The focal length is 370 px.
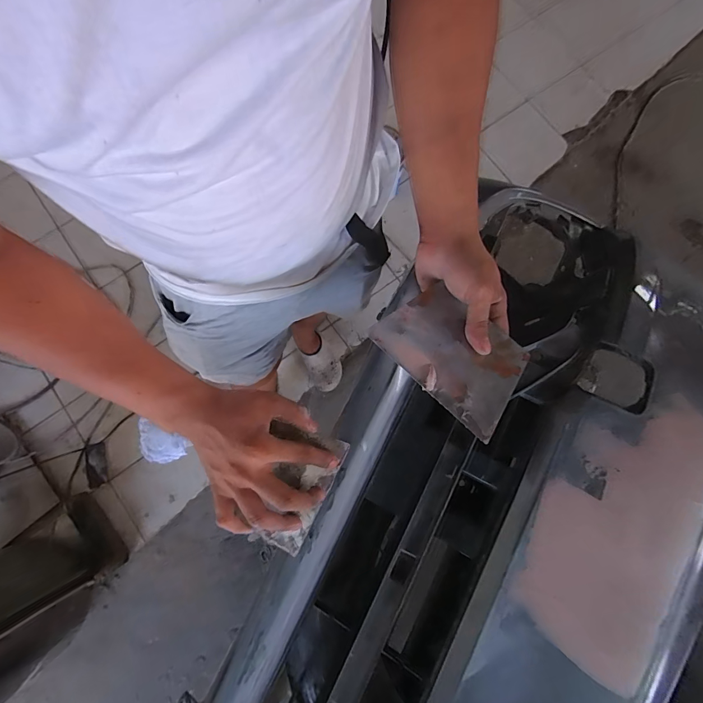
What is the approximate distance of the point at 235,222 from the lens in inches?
11.51

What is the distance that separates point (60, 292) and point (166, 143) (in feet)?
0.57

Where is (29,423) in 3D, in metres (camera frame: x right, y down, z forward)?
(-1.122, 0.251, 1.293)

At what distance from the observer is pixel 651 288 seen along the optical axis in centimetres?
61.2

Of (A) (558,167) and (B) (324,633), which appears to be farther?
(A) (558,167)

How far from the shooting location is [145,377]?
0.33 metres

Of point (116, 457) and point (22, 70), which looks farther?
point (116, 457)

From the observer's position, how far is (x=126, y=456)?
129.3 cm

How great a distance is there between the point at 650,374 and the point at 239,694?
558 millimetres

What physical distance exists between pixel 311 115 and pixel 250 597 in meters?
1.37

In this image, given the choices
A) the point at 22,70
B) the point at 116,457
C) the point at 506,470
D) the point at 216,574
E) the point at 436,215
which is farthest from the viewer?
the point at 116,457

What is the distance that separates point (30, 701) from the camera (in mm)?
1166

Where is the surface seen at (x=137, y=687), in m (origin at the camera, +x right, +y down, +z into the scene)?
(-0.672, 1.051, 1.160)

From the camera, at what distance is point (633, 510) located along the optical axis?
370mm

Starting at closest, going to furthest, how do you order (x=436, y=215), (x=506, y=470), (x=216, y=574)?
(x=436, y=215), (x=506, y=470), (x=216, y=574)

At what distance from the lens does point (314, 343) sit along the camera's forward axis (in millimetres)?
1275

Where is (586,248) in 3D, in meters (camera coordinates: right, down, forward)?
(0.390, -0.172, 0.616)

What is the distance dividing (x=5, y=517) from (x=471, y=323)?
5.365ft

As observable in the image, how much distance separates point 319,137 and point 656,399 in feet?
1.42

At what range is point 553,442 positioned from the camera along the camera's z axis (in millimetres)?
399

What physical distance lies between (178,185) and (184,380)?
0.18m

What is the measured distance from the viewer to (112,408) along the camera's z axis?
52.22 inches

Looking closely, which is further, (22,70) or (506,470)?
(506,470)
